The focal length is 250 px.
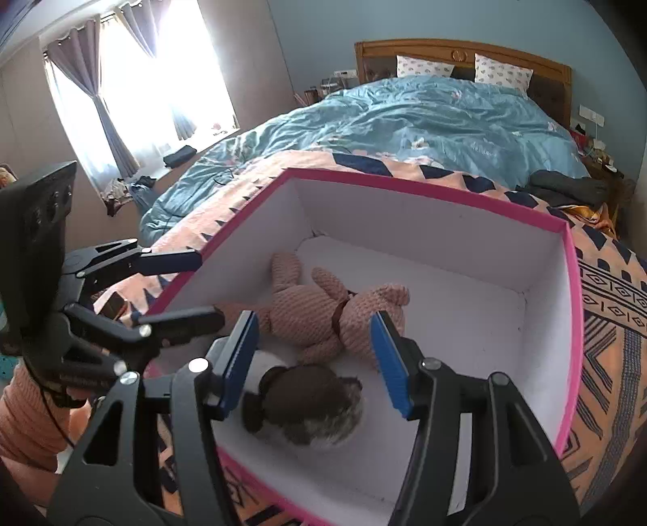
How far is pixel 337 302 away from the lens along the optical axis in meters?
0.21

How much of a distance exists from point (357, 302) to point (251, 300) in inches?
5.57

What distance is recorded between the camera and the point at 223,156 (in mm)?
1027

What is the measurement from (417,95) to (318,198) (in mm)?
1219

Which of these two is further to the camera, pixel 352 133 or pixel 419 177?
pixel 352 133

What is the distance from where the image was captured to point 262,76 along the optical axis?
208.0 centimetres

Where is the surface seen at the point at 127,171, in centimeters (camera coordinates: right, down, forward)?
(-166.4, -73.5, 168.4)

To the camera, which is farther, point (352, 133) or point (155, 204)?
point (155, 204)

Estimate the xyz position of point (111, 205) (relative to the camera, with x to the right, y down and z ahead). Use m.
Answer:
(-1.610, -0.385, 1.469)

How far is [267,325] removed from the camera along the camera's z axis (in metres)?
0.22

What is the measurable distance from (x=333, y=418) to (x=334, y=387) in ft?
0.07

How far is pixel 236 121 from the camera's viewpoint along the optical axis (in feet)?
7.00

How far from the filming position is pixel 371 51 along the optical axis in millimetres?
1524

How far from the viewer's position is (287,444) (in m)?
0.17

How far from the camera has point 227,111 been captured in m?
2.06

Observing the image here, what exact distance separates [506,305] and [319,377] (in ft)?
0.65

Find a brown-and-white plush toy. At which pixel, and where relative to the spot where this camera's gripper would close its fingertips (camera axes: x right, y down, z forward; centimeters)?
(307,409), offset (-0.5, 6.0, 0.4)

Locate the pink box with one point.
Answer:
(572, 324)

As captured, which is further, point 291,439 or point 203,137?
point 203,137
